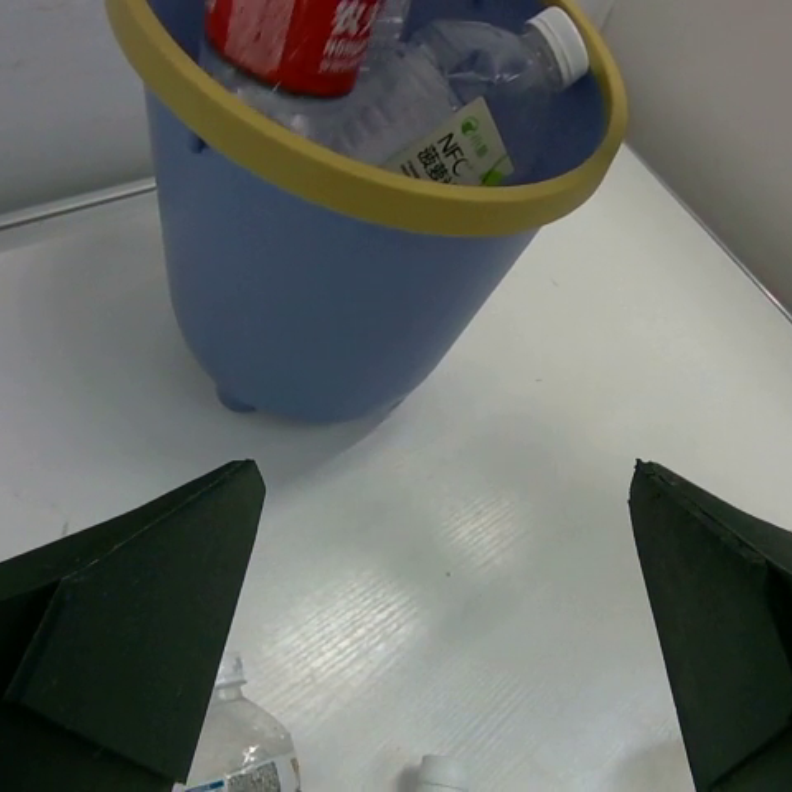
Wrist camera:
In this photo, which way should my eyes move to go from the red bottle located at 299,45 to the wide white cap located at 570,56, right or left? right
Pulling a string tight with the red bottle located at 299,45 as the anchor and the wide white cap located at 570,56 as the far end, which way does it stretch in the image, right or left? right
